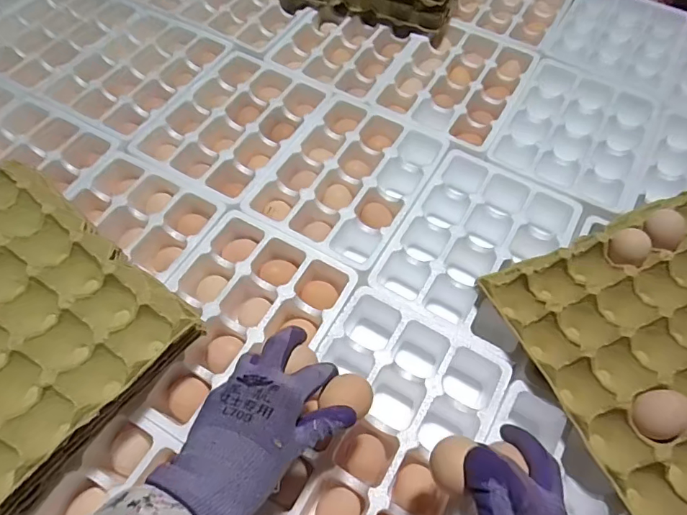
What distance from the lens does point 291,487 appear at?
1.472ft

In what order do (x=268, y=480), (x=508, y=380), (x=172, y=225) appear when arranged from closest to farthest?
(x=268, y=480) → (x=508, y=380) → (x=172, y=225)

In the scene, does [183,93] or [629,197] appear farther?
[183,93]

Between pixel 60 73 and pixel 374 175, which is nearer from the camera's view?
pixel 374 175

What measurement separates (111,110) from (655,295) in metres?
0.729

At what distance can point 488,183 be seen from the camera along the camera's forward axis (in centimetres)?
61.1

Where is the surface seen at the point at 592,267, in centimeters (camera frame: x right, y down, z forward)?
(27.8, 1.2, 51.4)

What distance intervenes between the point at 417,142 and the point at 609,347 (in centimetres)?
34.4

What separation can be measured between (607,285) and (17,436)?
572 millimetres

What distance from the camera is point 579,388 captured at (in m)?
0.453

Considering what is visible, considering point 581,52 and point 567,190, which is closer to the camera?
point 567,190

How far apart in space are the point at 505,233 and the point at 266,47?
46.6 cm

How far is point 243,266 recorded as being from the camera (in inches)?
20.75

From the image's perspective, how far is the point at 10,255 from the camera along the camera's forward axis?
45.8 cm

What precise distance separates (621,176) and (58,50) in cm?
85.0

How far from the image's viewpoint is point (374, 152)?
2.077 ft

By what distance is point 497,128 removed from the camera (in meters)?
0.653

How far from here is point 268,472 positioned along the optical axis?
1.009 ft

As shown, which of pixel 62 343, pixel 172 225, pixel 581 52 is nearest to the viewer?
pixel 62 343

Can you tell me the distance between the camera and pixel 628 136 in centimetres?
64.5

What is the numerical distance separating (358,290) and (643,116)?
50.0 centimetres

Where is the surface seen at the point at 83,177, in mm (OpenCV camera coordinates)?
(-333, -103, 590)

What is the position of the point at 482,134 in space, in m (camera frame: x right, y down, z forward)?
(0.198, -0.175, 0.655)
